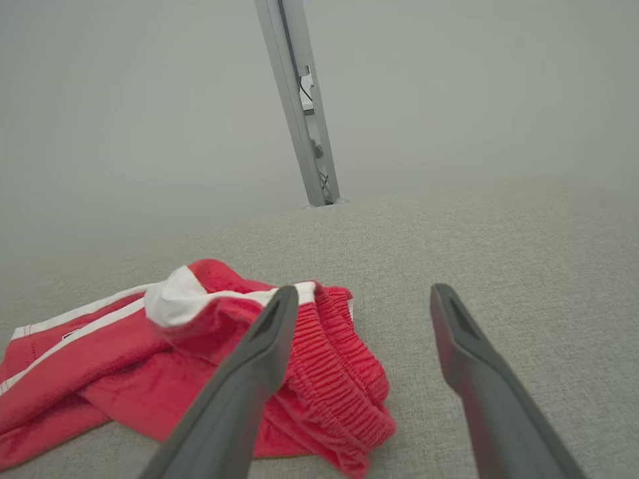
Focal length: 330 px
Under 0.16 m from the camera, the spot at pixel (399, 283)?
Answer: nope
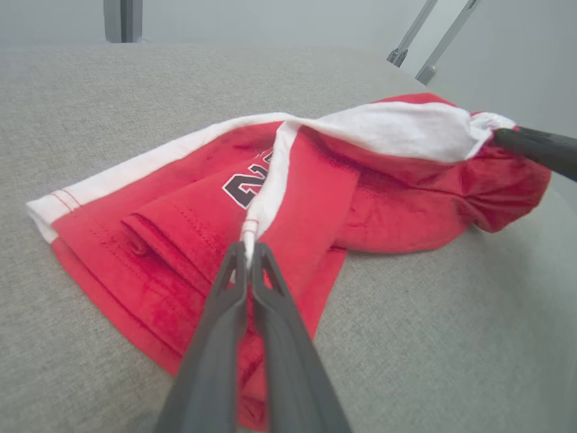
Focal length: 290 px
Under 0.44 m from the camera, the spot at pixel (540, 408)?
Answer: yep
